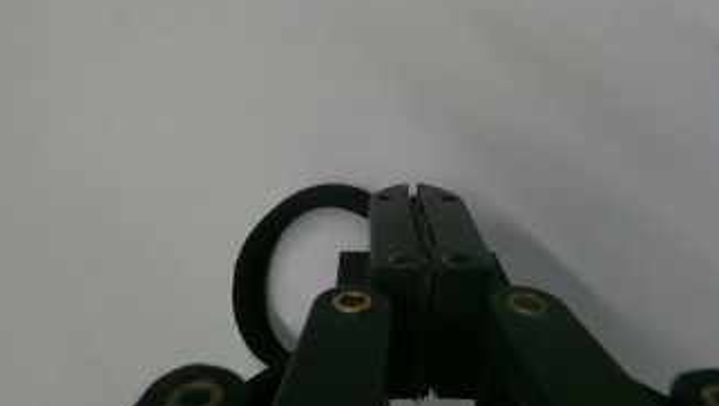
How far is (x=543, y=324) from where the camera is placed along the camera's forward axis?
2.57 inches

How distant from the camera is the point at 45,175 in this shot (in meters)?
0.150

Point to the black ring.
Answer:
[262,266]

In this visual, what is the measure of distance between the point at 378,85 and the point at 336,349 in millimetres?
89

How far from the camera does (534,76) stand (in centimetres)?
12.5

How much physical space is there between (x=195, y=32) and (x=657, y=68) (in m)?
0.133

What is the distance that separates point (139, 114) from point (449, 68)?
0.095m

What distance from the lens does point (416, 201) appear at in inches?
3.92

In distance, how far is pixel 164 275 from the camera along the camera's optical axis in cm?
13.2

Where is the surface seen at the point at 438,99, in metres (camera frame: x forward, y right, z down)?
(0.129, 0.021, -0.028)

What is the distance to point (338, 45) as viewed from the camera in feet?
0.461

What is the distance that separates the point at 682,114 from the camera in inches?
4.50

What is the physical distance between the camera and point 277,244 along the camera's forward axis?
127mm

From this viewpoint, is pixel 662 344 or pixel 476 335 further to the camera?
pixel 662 344

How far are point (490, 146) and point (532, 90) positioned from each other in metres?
0.019

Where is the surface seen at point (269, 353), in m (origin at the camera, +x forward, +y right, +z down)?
(0.114, -0.021, 0.035)

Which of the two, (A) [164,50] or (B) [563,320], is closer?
(B) [563,320]

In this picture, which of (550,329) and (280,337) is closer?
(550,329)
